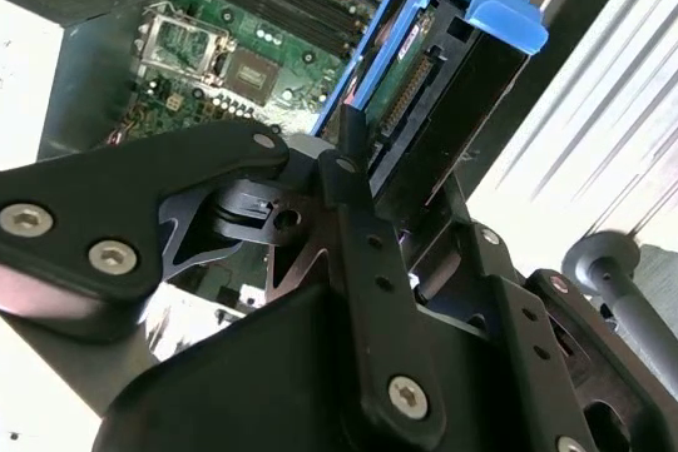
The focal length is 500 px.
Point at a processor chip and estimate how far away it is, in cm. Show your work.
Location: (251, 75)
Edges: (229, 66), (274, 87)
Span in the image = sqrt((274 - 229)**2 + (87 - 66)**2) = 50 px
Real span ~ 4.3 cm
Depth = focal length * real span / span in the image = 500 * 4.3 / 50 = 43.0 cm
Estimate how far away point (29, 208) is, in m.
0.068
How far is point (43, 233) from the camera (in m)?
0.066
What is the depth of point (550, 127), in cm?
46.4
